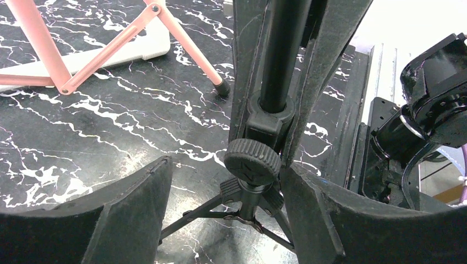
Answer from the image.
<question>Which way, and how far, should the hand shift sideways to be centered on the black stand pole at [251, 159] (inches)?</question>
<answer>0.4 inches right</answer>
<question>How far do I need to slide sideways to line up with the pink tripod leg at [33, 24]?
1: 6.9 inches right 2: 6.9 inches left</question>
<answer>2</answer>
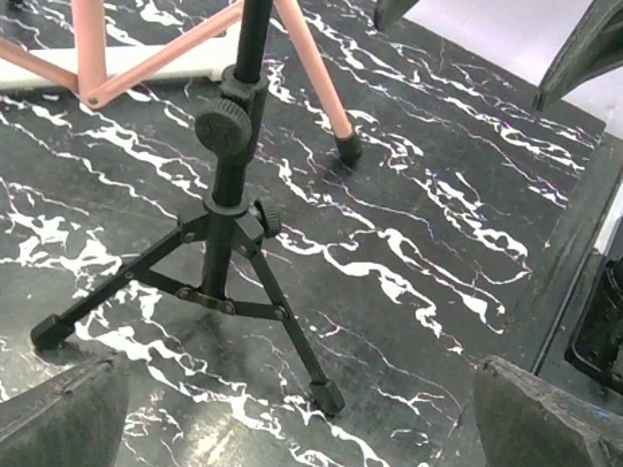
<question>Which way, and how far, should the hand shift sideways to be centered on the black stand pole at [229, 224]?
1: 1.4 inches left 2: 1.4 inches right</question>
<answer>1</answer>
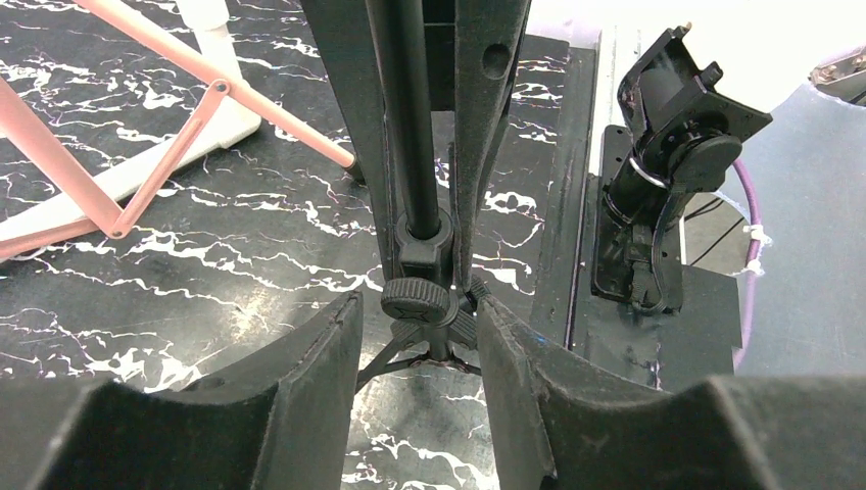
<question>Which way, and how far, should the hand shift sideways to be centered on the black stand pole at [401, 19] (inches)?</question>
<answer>0.1 inches left</answer>
